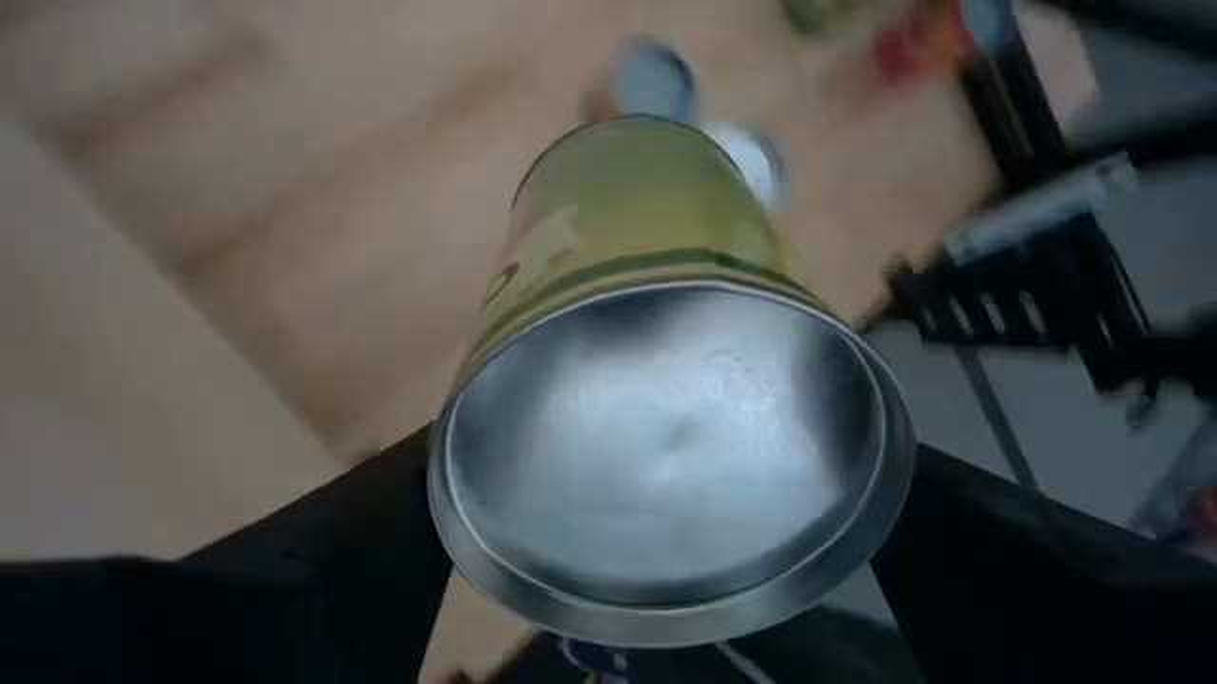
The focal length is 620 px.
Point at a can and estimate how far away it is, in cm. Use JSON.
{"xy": [674, 443], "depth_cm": 9.2}
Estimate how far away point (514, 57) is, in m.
0.423
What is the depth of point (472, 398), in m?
0.088
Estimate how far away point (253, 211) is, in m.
0.366
